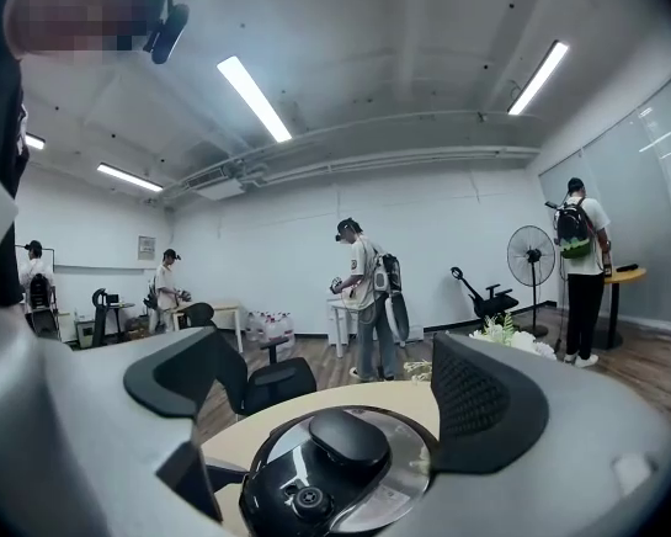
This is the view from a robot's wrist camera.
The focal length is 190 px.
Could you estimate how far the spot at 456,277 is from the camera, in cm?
254.1 centimetres or so.
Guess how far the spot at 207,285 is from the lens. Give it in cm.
The depth is 365.7 centimetres.
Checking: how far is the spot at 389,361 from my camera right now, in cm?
About 177.2 centimetres.
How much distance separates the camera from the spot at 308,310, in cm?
Looks like 320.0 centimetres.
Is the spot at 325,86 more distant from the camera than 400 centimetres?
No
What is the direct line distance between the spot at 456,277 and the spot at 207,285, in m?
About 4.796 metres, straight-line.
